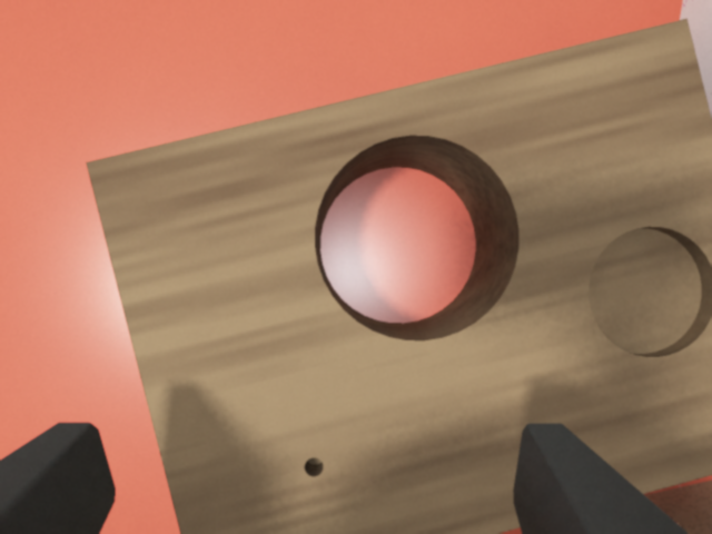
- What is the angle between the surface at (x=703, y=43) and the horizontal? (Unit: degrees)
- 89 degrees
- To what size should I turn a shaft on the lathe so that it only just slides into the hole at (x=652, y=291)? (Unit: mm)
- 30 millimetres
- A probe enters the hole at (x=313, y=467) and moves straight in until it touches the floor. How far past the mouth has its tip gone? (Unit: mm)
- 7 millimetres
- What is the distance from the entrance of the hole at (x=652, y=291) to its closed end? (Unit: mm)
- 5 millimetres
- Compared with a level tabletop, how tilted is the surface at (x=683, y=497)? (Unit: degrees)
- 90 degrees
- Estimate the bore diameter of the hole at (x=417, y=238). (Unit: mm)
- 46 millimetres
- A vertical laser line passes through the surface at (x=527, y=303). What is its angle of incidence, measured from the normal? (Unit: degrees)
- 0 degrees
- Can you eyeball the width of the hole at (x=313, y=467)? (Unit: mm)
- 4 millimetres
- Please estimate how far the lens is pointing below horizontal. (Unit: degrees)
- 88 degrees
